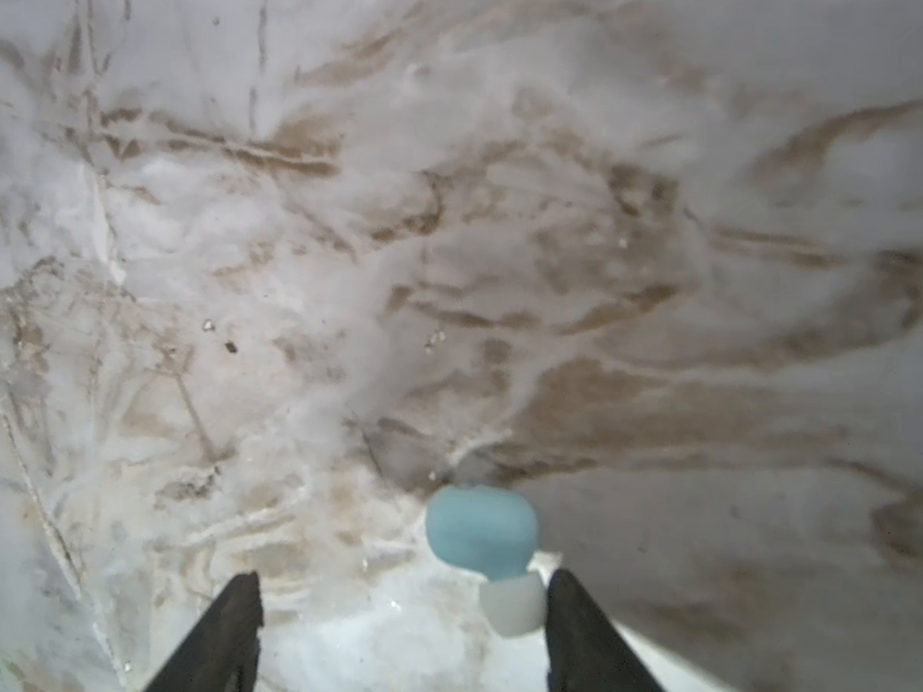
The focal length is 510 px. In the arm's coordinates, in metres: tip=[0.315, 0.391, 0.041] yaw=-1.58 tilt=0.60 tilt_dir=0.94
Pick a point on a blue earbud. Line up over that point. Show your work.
Blue earbud: at (481, 528)
Going straight down, the gripper lands at: (429, 559)
Error right in the image: about 0.011 m
Error up in the image: about 0.009 m
Image right, in the arm's axes = (cos(yaw), sin(yaw)) = (cos(-1.58), sin(-1.58)) = (-0.009, -1.000)
Image up, in the arm's axes = (-sin(yaw), cos(yaw)) = (1.000, -0.009)
Move = error right * image right + error up * image up = 0.011 * (-0.009, -1.000) + 0.009 * (1.000, -0.009) = (0.009, -0.011) m
Target = tip + move = (0.315, 0.391) + (0.009, -0.011) = (0.324, 0.380) m
Length of the move = sqrt(0.009^2 + (-0.011)^2) = 0.014 m
Lined up to begin with (within 0.02 m)? 0.014 < 0.02, so yes
